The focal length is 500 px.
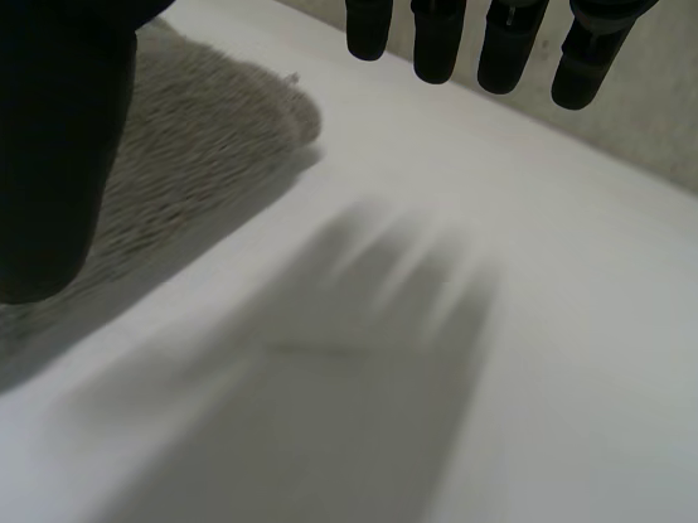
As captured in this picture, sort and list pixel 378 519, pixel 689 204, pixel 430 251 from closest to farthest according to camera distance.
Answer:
1. pixel 378 519
2. pixel 430 251
3. pixel 689 204

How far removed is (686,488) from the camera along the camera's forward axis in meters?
0.186

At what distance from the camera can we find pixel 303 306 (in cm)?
19.8

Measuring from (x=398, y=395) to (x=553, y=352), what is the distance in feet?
0.294

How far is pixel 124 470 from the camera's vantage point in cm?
12.9

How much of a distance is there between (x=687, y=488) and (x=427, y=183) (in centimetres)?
21.0

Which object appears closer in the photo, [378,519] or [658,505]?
[378,519]

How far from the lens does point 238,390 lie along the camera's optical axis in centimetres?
15.9

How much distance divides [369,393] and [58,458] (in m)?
0.095

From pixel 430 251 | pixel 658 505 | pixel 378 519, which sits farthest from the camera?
pixel 430 251

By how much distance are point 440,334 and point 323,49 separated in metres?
0.409

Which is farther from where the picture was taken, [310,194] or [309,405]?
[310,194]

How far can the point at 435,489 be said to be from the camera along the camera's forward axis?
0.153m

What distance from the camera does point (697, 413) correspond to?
224 mm

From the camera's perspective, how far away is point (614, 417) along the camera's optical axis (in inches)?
8.06

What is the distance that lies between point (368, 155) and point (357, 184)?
4.7 cm

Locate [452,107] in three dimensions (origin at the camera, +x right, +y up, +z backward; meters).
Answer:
(0.105, 0.156, -0.504)

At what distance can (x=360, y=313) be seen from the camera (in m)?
0.206

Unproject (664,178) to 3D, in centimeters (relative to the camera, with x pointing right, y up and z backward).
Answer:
(35.3, 9.3, -55.4)

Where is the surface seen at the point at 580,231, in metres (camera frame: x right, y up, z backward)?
(0.162, 0.021, -0.348)

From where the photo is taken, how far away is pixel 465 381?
0.195 metres

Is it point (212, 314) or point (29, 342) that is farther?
point (212, 314)

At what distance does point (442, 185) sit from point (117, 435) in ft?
0.833
